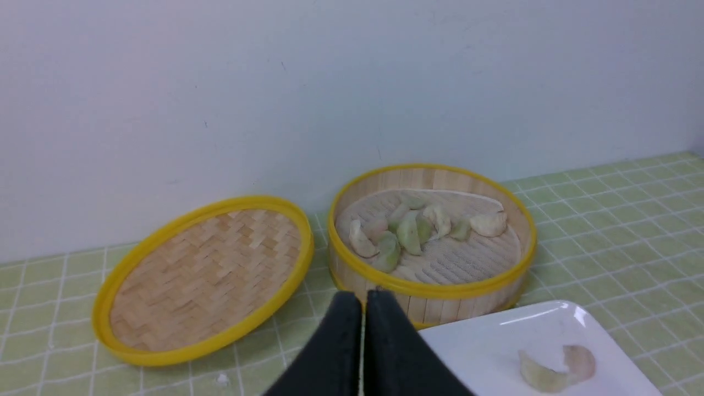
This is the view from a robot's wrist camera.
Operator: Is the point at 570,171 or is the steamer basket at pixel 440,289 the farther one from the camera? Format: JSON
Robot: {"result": "point at 570,171"}
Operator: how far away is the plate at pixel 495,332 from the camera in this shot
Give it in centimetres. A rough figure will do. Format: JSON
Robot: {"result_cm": 56}
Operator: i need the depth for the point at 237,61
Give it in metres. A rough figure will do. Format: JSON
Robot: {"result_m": 0.58}
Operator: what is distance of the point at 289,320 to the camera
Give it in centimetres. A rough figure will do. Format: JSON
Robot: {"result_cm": 58}
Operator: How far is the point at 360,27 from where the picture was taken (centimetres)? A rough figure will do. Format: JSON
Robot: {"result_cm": 60}
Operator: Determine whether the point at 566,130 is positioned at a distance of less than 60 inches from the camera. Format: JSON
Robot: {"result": true}
